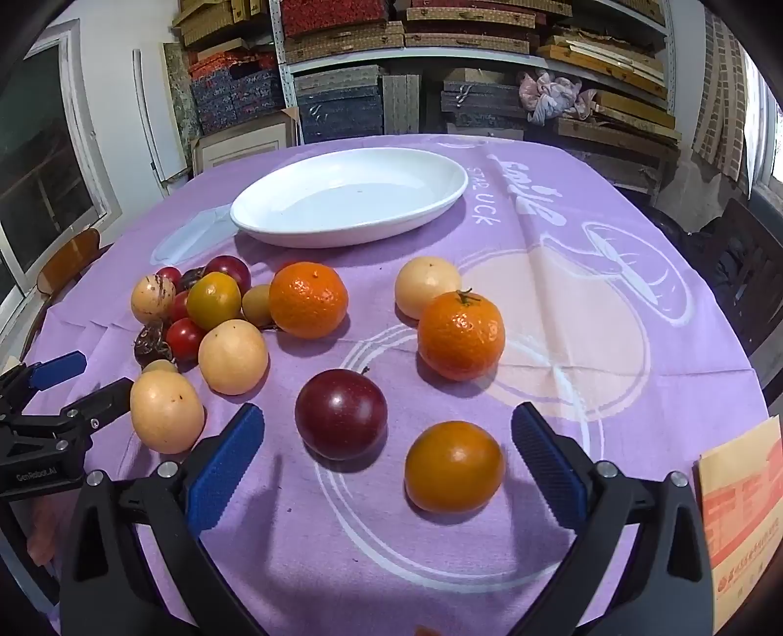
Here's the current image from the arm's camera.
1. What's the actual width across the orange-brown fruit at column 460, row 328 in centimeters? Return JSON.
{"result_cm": 4.3}
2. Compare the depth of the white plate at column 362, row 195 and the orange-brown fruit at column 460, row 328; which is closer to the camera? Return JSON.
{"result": "orange-brown fruit"}
